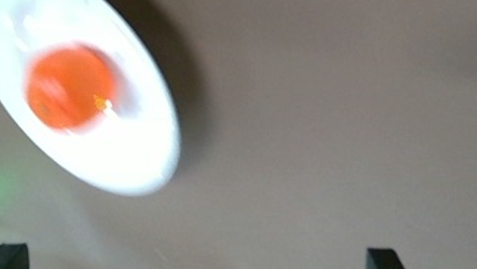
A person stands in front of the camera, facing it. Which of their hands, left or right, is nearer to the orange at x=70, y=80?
Right
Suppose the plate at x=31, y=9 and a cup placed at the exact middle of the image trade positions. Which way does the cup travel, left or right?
Left
